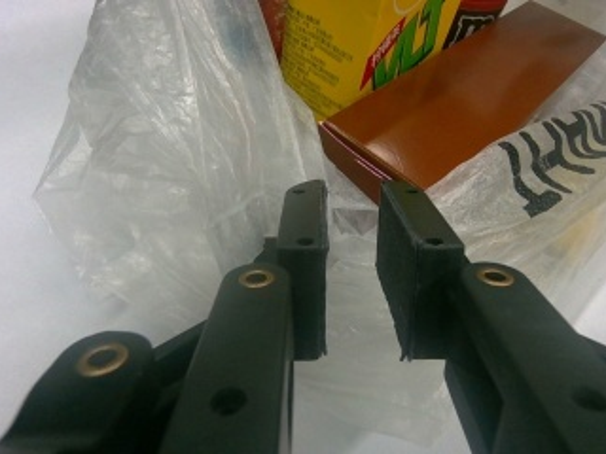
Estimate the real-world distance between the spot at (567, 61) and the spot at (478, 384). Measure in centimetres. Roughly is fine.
19

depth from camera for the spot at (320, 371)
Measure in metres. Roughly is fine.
0.14

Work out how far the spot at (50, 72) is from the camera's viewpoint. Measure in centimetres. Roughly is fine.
22

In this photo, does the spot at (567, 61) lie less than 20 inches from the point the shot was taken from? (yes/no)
Yes.

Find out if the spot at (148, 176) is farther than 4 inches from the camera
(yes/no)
Yes.

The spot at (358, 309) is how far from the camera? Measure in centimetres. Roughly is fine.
14

